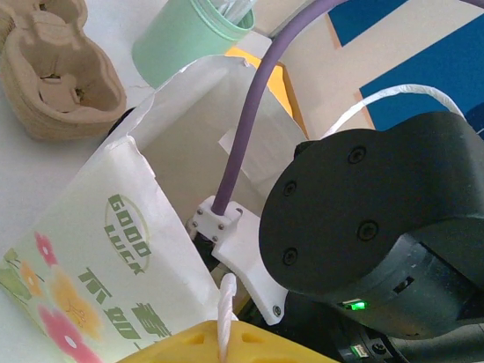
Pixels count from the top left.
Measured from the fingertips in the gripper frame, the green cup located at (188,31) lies 0.042 m left, 0.089 m up and 0.432 m forward.
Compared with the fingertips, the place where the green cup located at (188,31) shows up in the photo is higher.
